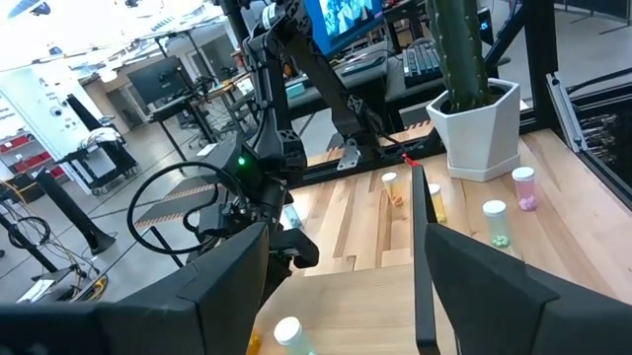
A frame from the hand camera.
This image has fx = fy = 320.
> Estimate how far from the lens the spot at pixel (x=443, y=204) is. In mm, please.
Its depth is about 546 millimeters.
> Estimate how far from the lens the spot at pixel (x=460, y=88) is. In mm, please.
Its depth is about 517 millimeters.
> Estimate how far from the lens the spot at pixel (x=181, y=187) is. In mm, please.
Its depth is about 3944 millimeters.
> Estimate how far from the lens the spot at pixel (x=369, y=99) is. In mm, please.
Its depth is about 1034 millimeters.
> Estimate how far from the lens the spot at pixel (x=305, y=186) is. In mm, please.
Its depth is about 819 millimeters.
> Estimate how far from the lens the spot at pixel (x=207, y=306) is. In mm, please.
Its depth is about 61 millimeters.
